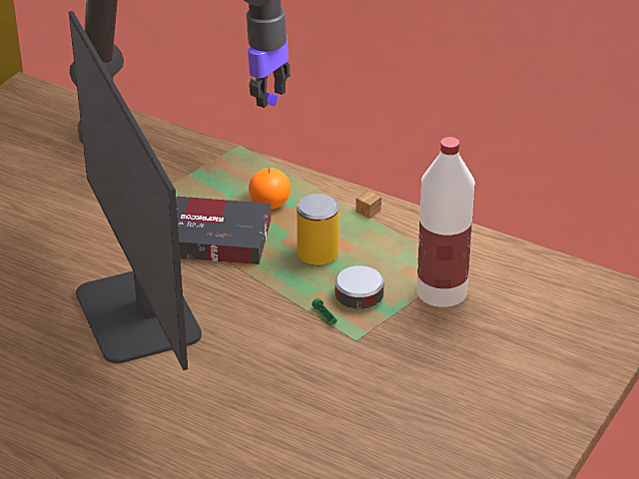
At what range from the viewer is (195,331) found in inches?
107.44

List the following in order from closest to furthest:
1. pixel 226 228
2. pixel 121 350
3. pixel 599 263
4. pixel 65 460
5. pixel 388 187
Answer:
pixel 65 460
pixel 121 350
pixel 226 228
pixel 599 263
pixel 388 187

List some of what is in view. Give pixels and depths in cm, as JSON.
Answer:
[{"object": "cube", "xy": [368, 204], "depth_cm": 297.6}, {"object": "can", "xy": [318, 229], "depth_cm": 283.0}]

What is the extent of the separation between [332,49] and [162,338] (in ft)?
8.339

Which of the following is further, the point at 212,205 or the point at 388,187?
the point at 388,187

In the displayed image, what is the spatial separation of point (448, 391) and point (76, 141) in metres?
1.001

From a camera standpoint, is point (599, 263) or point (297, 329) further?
point (599, 263)

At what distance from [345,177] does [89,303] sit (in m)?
1.858

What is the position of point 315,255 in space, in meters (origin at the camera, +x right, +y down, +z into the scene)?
(-0.008, 0.029, 2.866)

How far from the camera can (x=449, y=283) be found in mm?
2762

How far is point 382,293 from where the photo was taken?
2798 millimetres

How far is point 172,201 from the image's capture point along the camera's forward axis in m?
2.316

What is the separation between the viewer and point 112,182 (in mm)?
2695

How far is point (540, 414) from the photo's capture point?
8.467 feet

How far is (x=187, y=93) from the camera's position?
4917 millimetres

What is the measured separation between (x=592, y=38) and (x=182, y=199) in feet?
8.265

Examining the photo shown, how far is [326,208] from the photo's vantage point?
9.304 ft

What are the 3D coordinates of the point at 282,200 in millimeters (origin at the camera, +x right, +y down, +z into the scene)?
(-69, -72, 2988)
